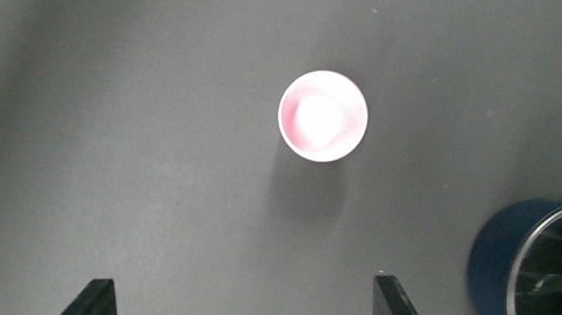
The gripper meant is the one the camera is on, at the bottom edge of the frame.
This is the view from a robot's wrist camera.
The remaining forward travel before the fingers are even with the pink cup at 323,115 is 253 mm.
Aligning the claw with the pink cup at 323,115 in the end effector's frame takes 55 mm right and 61 mm up.
